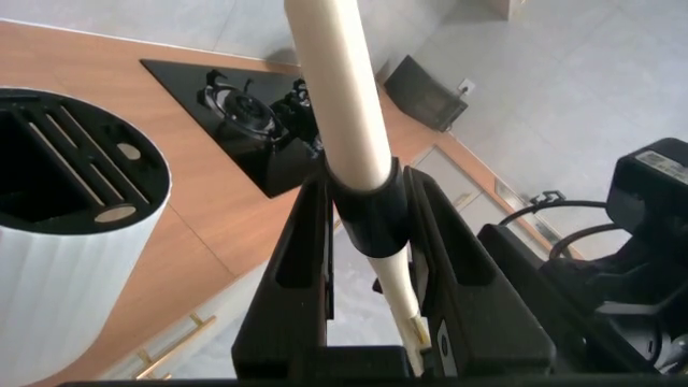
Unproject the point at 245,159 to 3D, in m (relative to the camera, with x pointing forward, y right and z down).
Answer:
(0.704, -0.200, -0.079)

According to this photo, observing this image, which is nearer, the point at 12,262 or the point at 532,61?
the point at 12,262

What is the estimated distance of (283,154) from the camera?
0.82 meters

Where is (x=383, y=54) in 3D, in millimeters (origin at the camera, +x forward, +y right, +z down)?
(1607, 179, -668)

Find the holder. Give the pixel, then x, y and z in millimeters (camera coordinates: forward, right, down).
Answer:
(74, 281), at (226, -178, 55)

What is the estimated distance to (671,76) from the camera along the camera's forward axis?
138.5cm

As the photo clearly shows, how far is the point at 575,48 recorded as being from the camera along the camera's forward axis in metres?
1.50

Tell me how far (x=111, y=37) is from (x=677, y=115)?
6.468ft

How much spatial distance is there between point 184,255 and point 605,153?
176.5 centimetres

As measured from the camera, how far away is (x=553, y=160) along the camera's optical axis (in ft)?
5.32

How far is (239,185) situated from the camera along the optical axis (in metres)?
0.64

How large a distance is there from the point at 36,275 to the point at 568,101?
1.86m

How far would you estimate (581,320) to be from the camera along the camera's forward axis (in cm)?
16.2

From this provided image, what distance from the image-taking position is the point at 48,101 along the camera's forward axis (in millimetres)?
243

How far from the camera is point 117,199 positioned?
228 millimetres

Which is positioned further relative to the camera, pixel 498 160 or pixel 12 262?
pixel 498 160

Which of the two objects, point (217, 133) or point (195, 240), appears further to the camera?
point (217, 133)

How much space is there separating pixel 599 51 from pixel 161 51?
167.7 centimetres

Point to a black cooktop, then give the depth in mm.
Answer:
(238, 118), 789 mm
